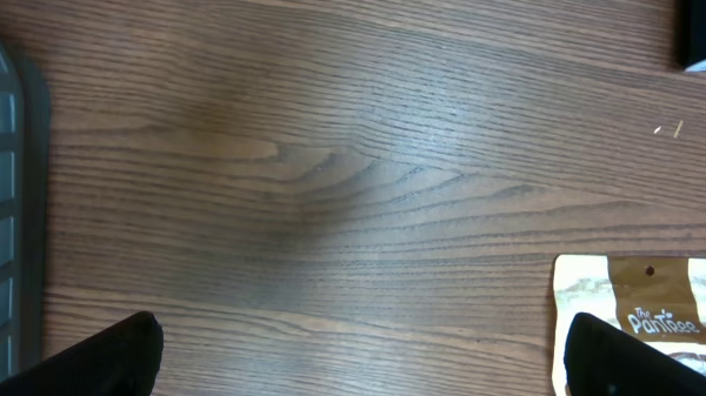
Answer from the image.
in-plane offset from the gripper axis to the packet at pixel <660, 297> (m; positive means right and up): (0.246, -0.134)
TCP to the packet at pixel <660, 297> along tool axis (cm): 17.0
